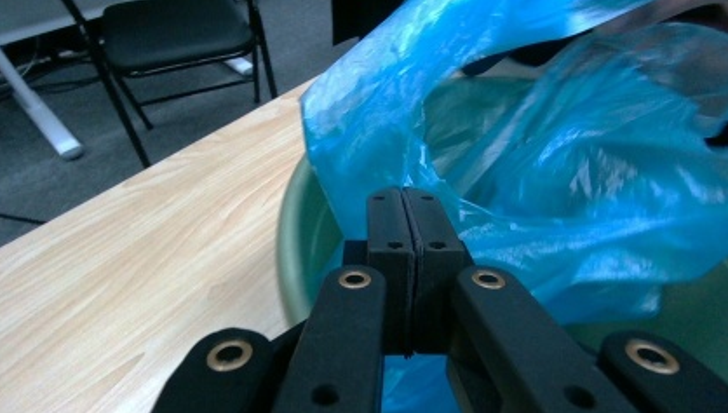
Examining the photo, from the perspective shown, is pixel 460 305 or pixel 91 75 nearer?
pixel 460 305

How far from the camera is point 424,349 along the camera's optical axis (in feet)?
0.274

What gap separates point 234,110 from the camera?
149.6cm

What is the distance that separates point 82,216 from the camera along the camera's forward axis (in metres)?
0.392

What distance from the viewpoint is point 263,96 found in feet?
5.046

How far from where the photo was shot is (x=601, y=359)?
5.8cm

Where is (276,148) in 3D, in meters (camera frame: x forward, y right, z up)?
(0.471, -0.109, 0.071)

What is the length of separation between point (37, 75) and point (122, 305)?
1.833 m

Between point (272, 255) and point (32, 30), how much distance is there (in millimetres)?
1659

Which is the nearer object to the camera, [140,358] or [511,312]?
[511,312]

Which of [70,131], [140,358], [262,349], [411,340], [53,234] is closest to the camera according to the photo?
[262,349]

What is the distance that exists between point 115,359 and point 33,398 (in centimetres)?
5.5

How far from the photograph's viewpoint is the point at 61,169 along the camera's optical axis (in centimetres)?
126.2

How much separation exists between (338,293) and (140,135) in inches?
62.18

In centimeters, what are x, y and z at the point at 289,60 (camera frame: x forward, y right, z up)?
(176.3, -34.5, 68.3)

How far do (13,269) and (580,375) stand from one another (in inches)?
18.39

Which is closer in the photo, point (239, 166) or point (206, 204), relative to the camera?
point (206, 204)

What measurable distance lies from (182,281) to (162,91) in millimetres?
1446

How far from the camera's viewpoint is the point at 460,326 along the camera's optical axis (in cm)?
7.6

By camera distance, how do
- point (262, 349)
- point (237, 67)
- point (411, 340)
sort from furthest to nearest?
point (237, 67), point (411, 340), point (262, 349)

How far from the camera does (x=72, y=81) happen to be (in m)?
1.592

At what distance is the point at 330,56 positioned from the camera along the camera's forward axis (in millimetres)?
1796

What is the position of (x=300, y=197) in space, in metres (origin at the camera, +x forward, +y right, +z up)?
(0.155, -0.026, 0.004)
